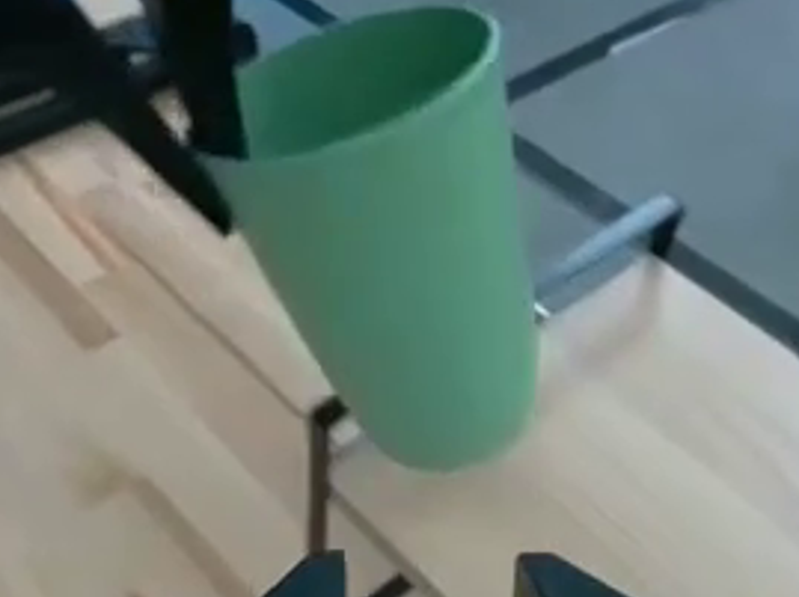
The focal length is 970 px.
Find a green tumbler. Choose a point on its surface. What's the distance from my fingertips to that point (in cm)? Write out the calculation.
Where the fingertips would meet: at (459, 594), depth ≈ 10.9 cm
Green tumbler: at (372, 194), depth ≈ 23.8 cm
Forward = object depth − fingertip depth = 23.8 − 10.9 = 12.9 cm
Right of the fingertips ≈ -0.9 cm
Down from the fingertips ≈ -7.6 cm
Total distance = √(forward² + right² + down²) = √(12.9² + (-0.9)² + (-7.6)²) = 15.0 cm
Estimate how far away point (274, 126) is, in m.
0.283
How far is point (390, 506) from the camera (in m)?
0.352
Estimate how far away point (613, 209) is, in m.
1.990
